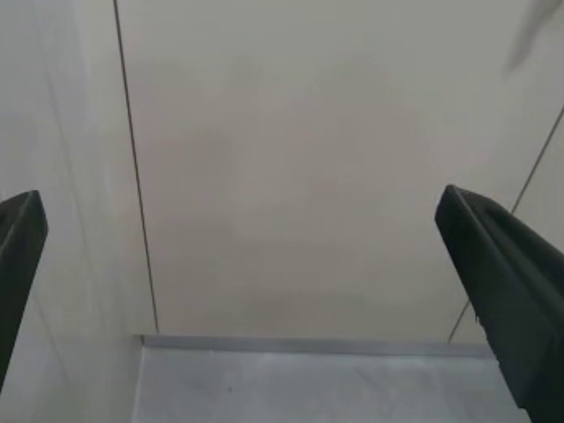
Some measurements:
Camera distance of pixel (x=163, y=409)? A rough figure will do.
76 centimetres
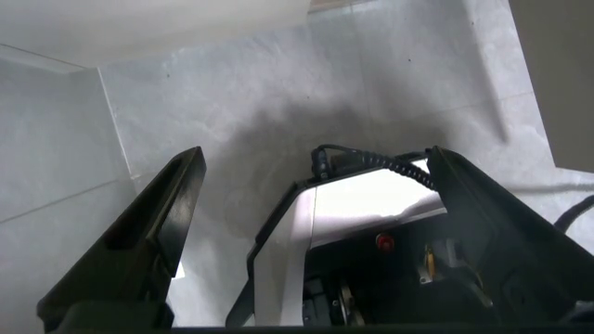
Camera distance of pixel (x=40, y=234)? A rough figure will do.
43 centimetres
